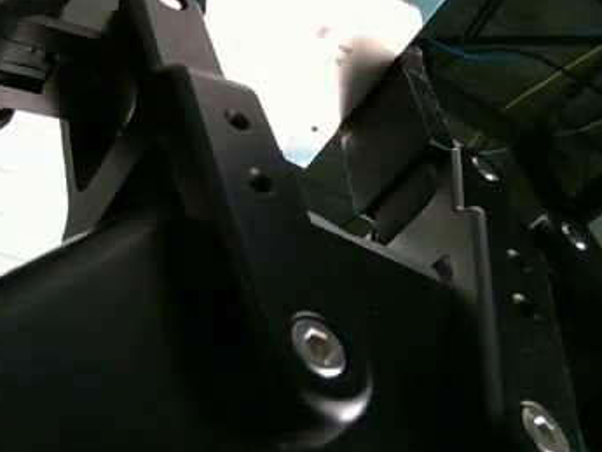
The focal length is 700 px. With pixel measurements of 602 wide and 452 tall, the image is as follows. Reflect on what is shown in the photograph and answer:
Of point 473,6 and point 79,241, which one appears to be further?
point 473,6

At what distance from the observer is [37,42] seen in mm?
98

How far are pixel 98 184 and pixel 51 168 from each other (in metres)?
0.350

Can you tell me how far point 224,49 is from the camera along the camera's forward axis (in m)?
0.141

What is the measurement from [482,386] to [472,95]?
4.826ft

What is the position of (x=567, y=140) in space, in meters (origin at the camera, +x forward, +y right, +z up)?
(1.637, 0.611, 0.200)

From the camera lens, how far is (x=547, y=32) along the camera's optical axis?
4.538ft

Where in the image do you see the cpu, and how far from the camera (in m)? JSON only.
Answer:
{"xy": [320, 20], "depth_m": 0.139}

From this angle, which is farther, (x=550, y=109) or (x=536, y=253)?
(x=550, y=109)

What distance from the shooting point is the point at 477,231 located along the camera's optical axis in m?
0.108

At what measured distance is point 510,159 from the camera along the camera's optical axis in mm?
1643

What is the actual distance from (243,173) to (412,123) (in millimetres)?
65

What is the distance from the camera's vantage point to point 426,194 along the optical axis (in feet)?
0.430

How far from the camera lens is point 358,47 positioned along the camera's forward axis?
145 mm

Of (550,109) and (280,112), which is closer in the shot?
(280,112)

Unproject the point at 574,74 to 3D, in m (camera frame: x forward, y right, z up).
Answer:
(1.491, 0.578, 0.323)

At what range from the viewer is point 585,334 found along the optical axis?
0.123 meters
